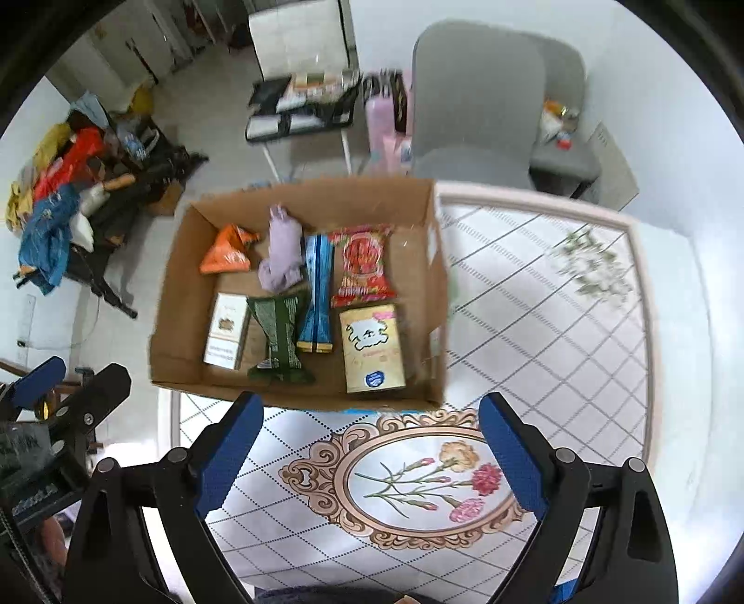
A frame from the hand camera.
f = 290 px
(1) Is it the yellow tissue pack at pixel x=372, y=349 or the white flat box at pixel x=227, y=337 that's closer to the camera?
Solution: the yellow tissue pack
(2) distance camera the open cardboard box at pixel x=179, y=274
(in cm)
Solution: 31.8 centimetres
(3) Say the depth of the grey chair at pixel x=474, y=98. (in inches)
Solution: 22.7 inches
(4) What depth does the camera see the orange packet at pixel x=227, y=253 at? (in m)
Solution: 0.351 metres
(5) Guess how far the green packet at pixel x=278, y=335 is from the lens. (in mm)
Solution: 316 millimetres
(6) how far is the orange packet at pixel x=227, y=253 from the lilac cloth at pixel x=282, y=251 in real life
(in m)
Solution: 0.081 metres
